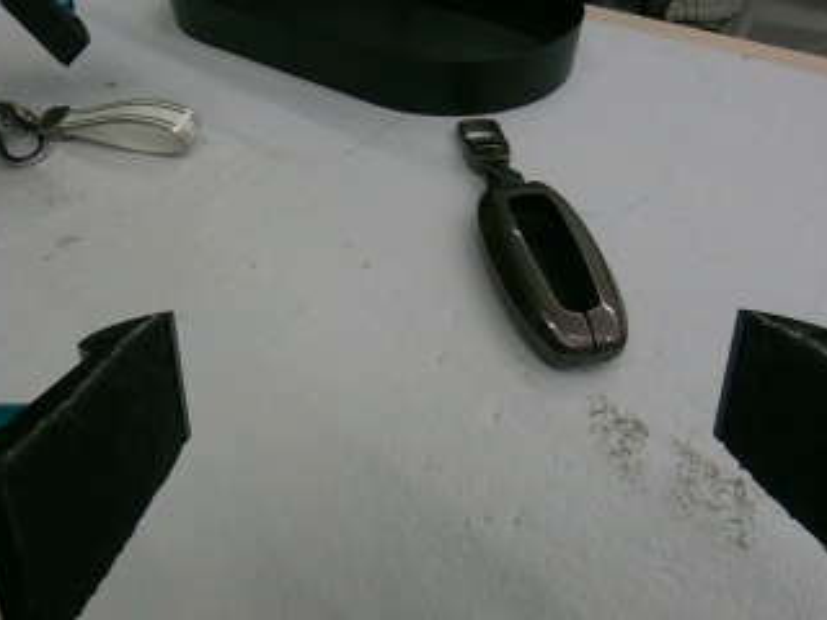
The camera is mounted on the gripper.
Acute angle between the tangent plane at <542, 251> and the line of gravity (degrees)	80
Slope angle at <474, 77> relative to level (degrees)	87
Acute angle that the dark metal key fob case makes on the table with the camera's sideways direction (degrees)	80
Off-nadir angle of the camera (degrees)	43
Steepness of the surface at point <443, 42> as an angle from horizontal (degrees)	0
